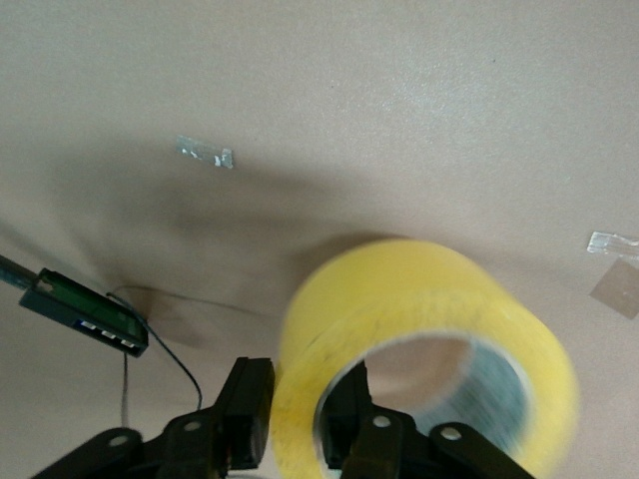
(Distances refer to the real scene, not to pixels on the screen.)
How much distance lies between point (563, 405) and point (426, 136), point to point? Approx. 12.2 cm
If I'm looking through this camera, how far away is point (563, 405)? Approx. 12.9 cm
Depth of point (426, 24) from the viewer? Approx. 16.9 cm
how far away is point (44, 202) from the camera in this shot Approx. 19.0 cm
For point (159, 377) and point (134, 114), how much farther from the camera is the first? Approx. 3.6 cm
Range to point (426, 136)? Approx. 18.1 cm
